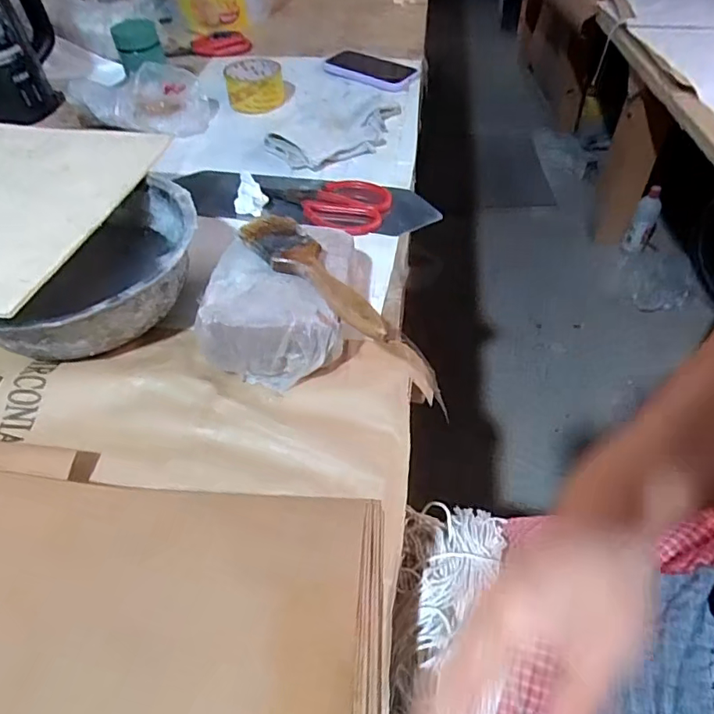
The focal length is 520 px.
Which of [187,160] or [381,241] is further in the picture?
[187,160]

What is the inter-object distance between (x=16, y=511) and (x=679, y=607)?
0.373 m

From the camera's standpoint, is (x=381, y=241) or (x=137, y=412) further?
(x=381, y=241)

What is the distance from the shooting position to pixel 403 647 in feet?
1.218

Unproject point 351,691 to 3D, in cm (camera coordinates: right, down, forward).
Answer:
(-0.3, 17.8, 27.5)

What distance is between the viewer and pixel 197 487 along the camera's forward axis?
0.370m

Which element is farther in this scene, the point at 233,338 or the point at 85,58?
the point at 85,58

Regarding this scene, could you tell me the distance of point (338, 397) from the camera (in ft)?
1.360

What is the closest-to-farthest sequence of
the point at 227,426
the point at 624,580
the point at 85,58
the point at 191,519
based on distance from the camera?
1. the point at 624,580
2. the point at 191,519
3. the point at 227,426
4. the point at 85,58

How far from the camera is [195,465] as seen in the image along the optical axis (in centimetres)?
38.1

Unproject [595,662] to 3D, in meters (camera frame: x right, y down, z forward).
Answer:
(0.094, 0.120, 0.204)

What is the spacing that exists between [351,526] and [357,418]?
91 mm

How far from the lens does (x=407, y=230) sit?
565 millimetres

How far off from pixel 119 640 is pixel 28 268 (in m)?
0.290

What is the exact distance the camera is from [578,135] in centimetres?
203.0

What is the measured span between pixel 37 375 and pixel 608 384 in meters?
1.194

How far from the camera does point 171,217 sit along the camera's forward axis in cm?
49.5

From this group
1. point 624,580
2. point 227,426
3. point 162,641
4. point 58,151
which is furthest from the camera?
point 58,151

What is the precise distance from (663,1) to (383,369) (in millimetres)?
1702

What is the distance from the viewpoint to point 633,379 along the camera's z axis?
4.076ft

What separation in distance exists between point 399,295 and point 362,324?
14.2cm

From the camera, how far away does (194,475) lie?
37.6 centimetres

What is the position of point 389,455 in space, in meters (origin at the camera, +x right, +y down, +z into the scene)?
(0.024, 0.072, 0.382)
